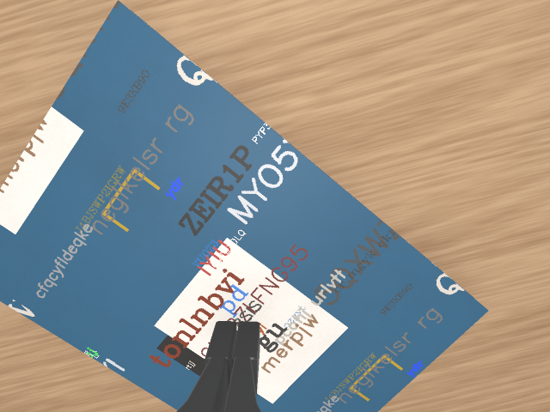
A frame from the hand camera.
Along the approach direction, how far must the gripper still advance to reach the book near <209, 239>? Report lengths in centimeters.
0.7 cm
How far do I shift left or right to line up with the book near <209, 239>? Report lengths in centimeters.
Left: 1.2 cm
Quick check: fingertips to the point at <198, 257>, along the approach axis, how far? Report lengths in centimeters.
0.7 cm
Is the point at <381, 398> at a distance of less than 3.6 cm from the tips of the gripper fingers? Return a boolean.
False
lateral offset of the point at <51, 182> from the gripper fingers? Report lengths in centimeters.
Left: 7.6 cm
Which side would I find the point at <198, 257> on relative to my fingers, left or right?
Left
